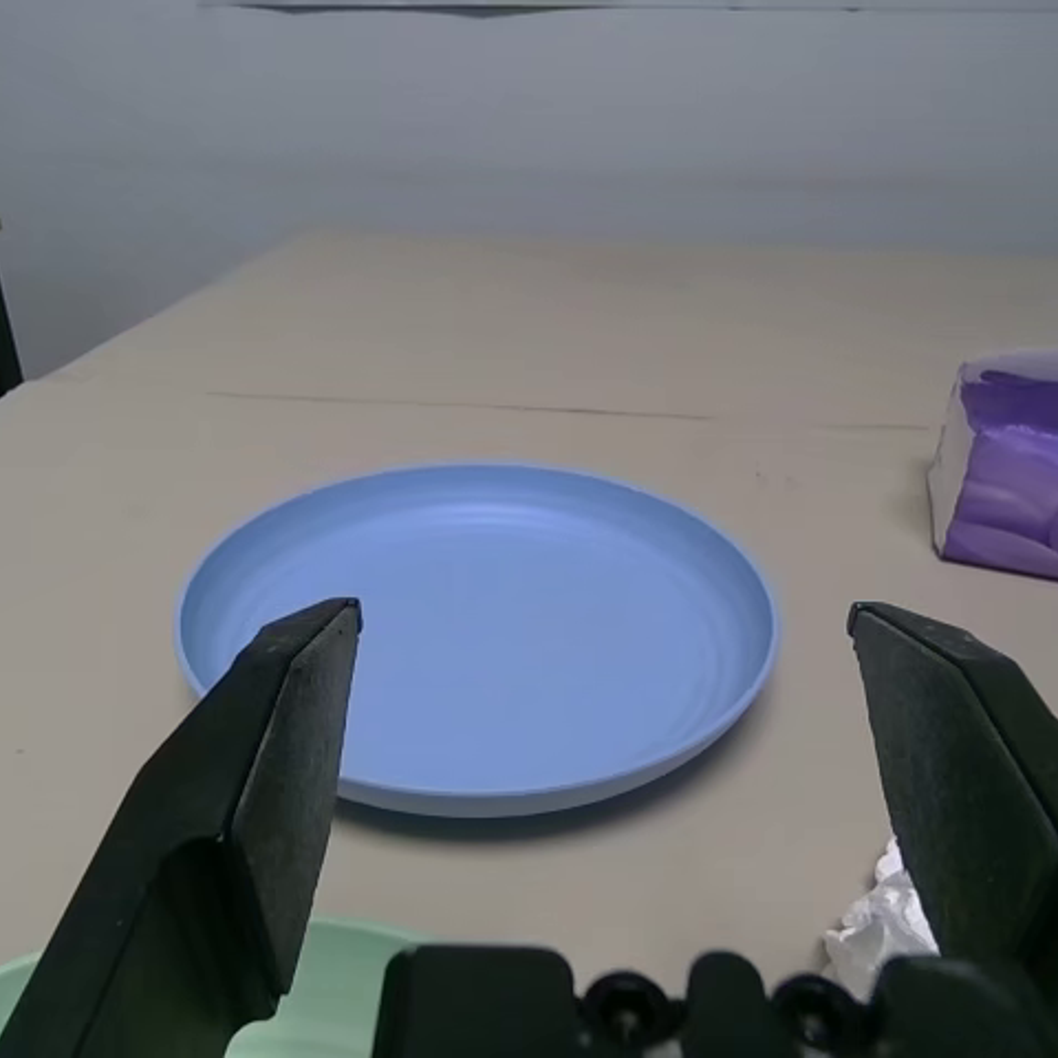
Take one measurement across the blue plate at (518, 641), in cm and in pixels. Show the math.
Real size ≈ 17.4 cm
Edges: (177, 641), (776, 641)
Apparent size = 776 - 177 = 599 px
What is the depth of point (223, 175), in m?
1.35
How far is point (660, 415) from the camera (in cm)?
49.5
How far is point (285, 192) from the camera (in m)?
1.35
